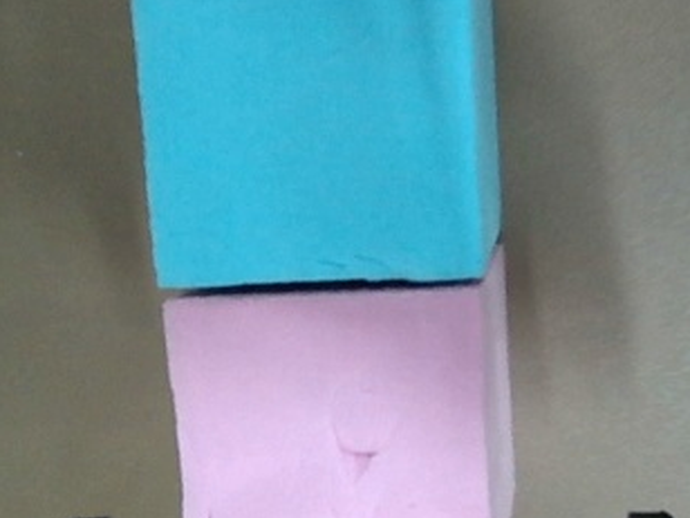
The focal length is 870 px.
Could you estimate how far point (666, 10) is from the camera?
It's roughly 189 millimetres from the lens.
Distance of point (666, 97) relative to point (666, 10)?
Roughly 20 millimetres.
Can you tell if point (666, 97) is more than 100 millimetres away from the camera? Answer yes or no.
Yes
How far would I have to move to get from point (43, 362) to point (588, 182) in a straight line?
Roughly 149 millimetres.
